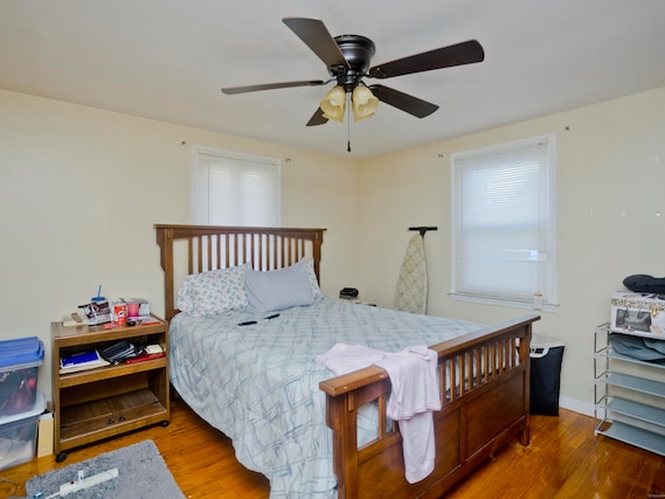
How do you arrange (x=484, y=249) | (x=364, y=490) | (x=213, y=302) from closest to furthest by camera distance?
(x=364, y=490) → (x=213, y=302) → (x=484, y=249)

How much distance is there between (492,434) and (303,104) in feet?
8.17

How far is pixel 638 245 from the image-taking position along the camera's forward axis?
265 centimetres

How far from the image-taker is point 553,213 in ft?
9.94

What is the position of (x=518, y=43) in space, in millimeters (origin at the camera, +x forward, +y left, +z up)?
(1915, -952, 1058)

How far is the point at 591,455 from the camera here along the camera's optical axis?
233cm

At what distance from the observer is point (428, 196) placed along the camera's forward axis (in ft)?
12.8

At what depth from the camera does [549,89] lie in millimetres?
2508

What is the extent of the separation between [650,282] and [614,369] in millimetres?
742

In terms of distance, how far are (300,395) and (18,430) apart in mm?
1905

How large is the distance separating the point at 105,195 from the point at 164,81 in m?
1.07

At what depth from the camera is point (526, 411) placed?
96.4 inches

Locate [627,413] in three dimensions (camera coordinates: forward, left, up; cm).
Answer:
(251, -195, -109)

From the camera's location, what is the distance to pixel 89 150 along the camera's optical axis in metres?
2.70

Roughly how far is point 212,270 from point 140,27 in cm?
196

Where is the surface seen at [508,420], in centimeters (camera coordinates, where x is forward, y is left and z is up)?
(229, -108, -105)

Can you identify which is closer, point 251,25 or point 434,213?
point 251,25

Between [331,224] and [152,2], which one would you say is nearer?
[152,2]

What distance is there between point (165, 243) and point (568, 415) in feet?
11.4

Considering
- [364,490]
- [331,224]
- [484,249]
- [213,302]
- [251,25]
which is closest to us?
[364,490]

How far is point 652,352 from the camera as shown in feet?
8.00

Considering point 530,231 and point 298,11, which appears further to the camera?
point 530,231

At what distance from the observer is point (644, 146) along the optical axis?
8.64 ft
